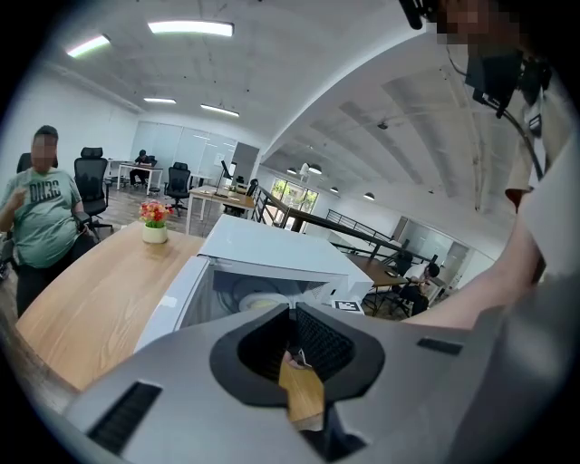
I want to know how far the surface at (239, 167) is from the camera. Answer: About 4.44 m.
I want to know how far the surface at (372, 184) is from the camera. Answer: About 5.13 m.
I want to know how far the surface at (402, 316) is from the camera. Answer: About 1.89 m.
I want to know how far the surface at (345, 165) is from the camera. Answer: About 5.00 m.
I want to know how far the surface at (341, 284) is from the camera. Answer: About 0.36 m.
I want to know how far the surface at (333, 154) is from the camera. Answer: About 4.53 m.
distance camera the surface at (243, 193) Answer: About 2.74 m.
